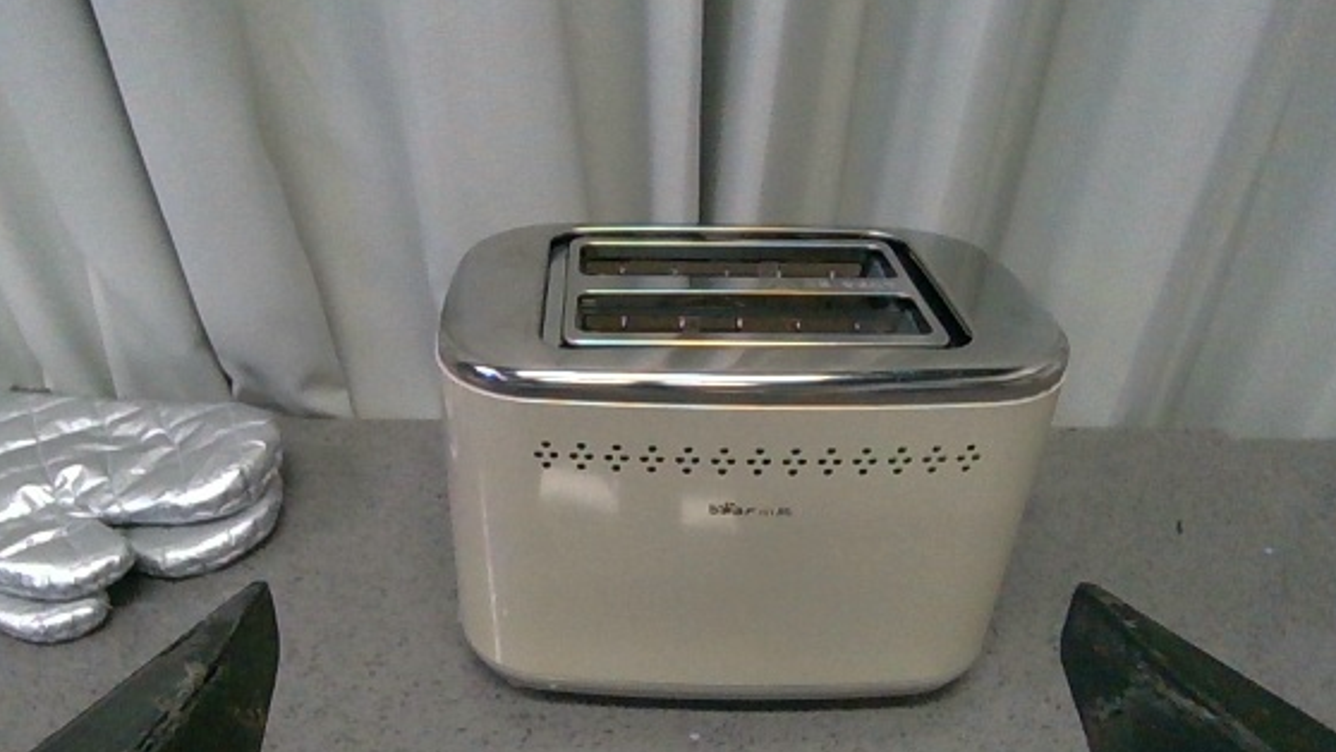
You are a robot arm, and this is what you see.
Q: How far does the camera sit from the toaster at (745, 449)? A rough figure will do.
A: About 35 cm.
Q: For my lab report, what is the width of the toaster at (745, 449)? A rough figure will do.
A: It's about 23 cm across.
